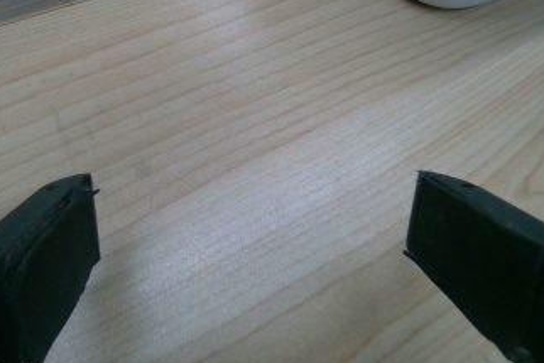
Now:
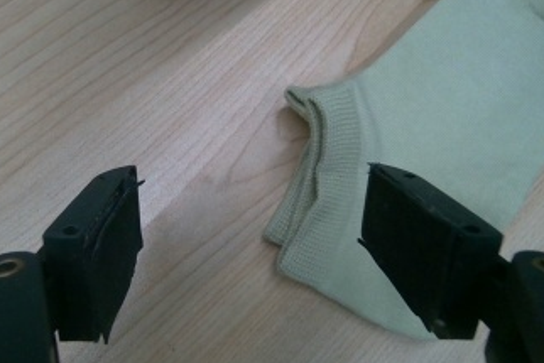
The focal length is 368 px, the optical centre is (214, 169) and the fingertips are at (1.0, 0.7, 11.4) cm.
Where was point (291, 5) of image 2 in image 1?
out of view
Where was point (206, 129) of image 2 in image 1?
[494, 135]
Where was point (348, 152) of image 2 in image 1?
out of view
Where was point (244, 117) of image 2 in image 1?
[534, 132]
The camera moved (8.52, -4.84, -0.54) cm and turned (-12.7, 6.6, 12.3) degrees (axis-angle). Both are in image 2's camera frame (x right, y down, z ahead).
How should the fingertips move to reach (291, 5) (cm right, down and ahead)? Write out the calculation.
In image 1: out of view, so can't triangulate
Depth by eye: about 16.3 cm
Right of the camera = (x - centre x) * depth / focal length = (291 - 214) * 16.3 / 368 = 3.4 cm
Down from the camera = (y - centre y) * depth / focal length = (5 - 169) * 16.3 / 368 = -7.3 cm
Offset = (right, down, depth) - fingertips = (3.4, -7.3, 16.3) - (1.0, 0.7, 11.4) = (2.4, -8.0, 4.9) cm
Would the fingertips close on that exact spot? no
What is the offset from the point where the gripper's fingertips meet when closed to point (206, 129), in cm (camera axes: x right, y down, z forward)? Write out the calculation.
In image 1: (494, 135)
Lens distortion: small
With the camera's turn undone = (494, 135) rotated by (12.7, -6.6, -12.3) degrees = (425, 1)
Shift in x = 425 - 206 = 219 px
Pixels from centre = 425 - 214 = 211 px
Depth = (focal length * move right - pixels from centre * move ahead) / shift = (368 * 8.52 - 211 * (-0.54)) / 219 = (3135.36 - (-113.94)) / 219 = 3249.3 / 219 = 14.8 cm
Right of the camera = (x - centre x) * depth / focal length = (206 - 214) * 14.8 / 368 = -0.3 cm
Down from the camera = (y - centre y) * depth / focal length = (129 - 169) * 14.8 / 368 = -1.6 cm
Offset = (right, down, depth) - fingertips = (-0.3, -1.6, 14.8) - (1.0, 0.7, 11.4) = (-1.3, -2.3, 3.4) cm
Would the fingertips close on that exact spot? no
